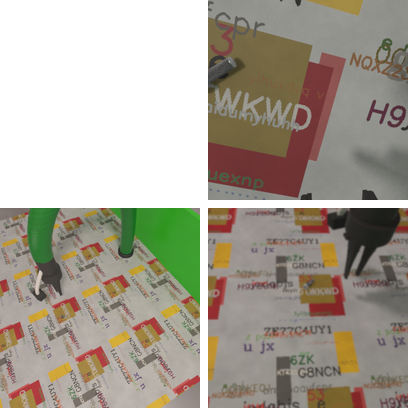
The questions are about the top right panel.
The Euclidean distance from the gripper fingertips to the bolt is 0.107 m.
